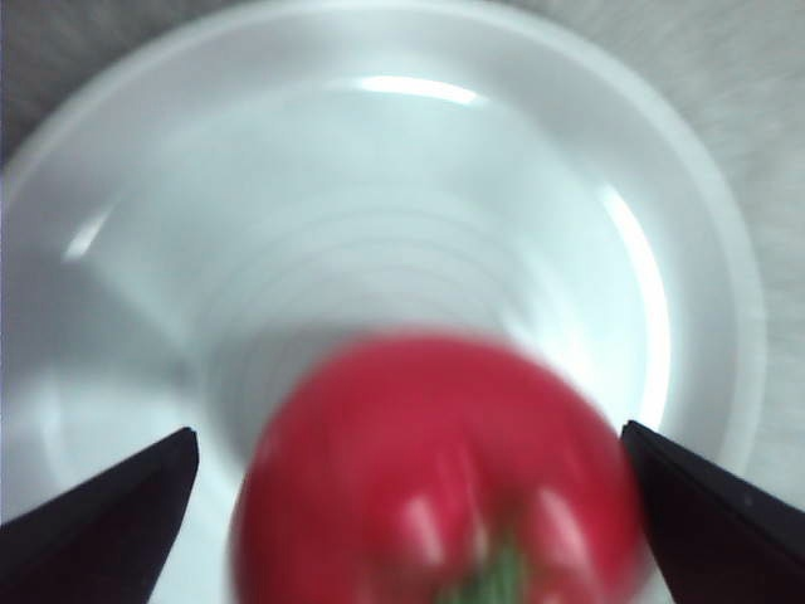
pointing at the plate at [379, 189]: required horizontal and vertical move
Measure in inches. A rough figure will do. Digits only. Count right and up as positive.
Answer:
(0, 2)
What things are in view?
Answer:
A red tomato, a pale round dish, and two dark gripper fingers are in view.
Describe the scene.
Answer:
A shiny red tomato with a bit of green on it sits between two dark gripper fingers. Behind it is a pale, glossy round dish on a greyish surface. The picture is quite blurry.
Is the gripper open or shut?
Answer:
The gripper is open, with its fingers apart on either side of the tomato.
